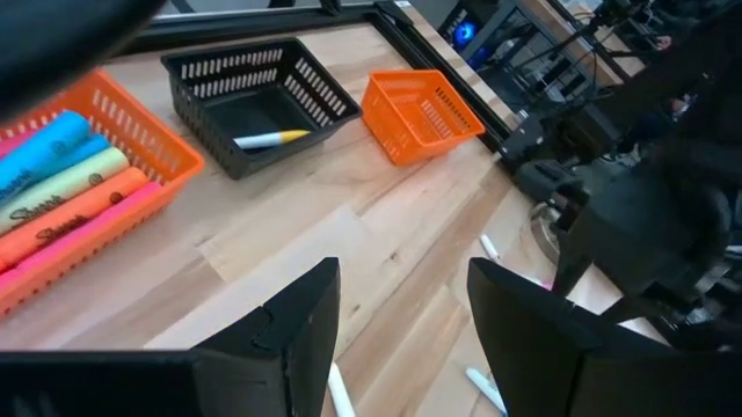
- How far forward of the tool tip is the black basket near <253, 88>, along the tool axis? Use a full sentence.
- Projected onto the approach axis, the distance from the fingertips to the black basket near <253, 88> comes to 32cm.
- How far forward of the tool tip is the orange marker near <39, 232>, along the tool axis? Use a full sentence.
- Projected onto the approach axis, the distance from the fingertips to the orange marker near <39, 232> comes to 10cm.
- How far forward of the tool tip is the yellow marker near <253, 140>, along the tool axis? Use a full sentence.
- Projected onto the approach axis, the distance from the fingertips to the yellow marker near <253, 140> comes to 25cm.
- How far forward of the tool tip is the blue marker near <55, 140>, along the tool axis? Use a full sentence.
- Projected onto the approach axis, the distance from the fingertips to the blue marker near <55, 140> comes to 14cm.
- Tell me the sideways distance I'd have to cover to line up with the yellow marker near <253, 140>. Use a full sentence.
- The arm's lateral step to align the jaws with the yellow marker near <253, 140> is 12cm left.
- Would a move to the left bring the gripper in line with the black basket near <253, 88>?
- Yes
